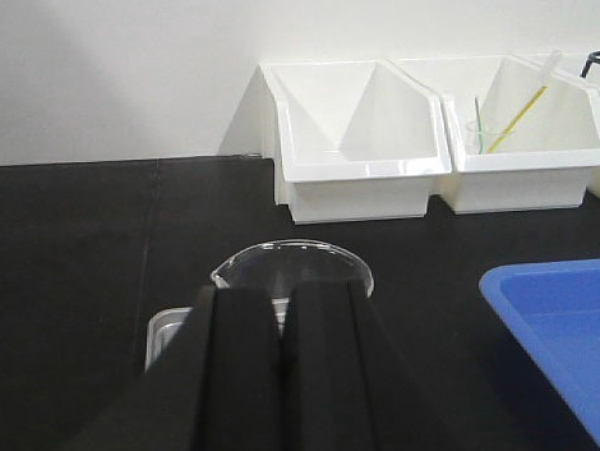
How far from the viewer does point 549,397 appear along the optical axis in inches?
15.29

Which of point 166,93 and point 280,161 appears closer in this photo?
point 280,161

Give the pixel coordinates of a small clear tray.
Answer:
[165, 334]

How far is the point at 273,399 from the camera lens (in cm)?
8.5

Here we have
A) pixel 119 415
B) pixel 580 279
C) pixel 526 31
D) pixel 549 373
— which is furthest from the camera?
pixel 526 31

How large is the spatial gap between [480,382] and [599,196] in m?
0.338

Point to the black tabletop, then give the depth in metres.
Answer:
[23, 276], 0.505 metres

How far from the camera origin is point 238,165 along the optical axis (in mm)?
733

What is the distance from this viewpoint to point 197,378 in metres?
0.081

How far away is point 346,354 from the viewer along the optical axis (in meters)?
0.089

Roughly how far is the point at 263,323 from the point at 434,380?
0.326m

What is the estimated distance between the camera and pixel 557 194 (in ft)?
2.037

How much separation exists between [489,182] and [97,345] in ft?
1.239

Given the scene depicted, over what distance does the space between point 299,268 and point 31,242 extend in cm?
28.0

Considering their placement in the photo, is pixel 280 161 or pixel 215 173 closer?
pixel 280 161

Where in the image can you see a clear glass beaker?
[294,268]

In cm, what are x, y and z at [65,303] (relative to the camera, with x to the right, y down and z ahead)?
(-17.5, 5.8, 47.3)

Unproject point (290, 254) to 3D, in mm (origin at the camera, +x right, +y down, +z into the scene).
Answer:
(-6, 19, 400)

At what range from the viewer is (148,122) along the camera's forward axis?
2.425ft

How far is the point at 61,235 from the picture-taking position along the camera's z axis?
1.876 ft
